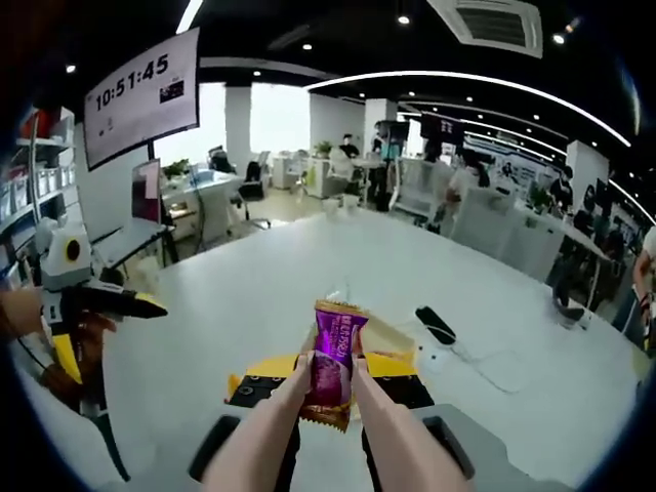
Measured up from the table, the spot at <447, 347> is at 0.000 metres.
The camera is 0.340 metres above the table.
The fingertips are 0.229 metres off the table.
